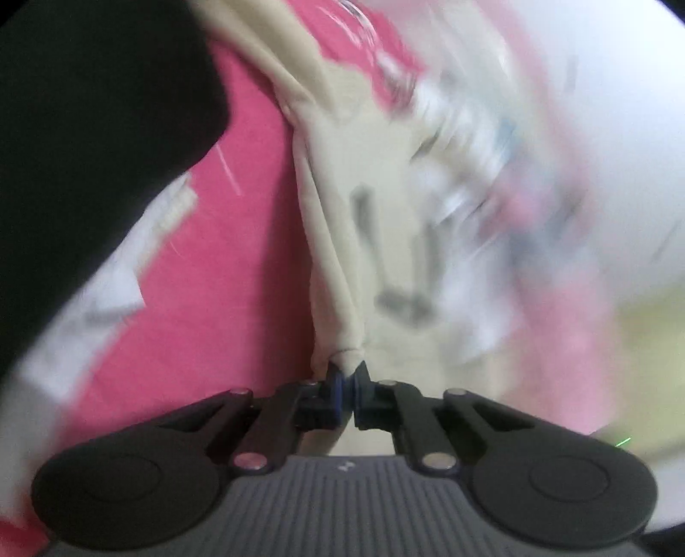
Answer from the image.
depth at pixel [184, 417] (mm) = 77
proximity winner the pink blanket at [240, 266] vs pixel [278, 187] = pink blanket at [240, 266]
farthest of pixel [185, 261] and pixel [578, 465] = pixel [185, 261]
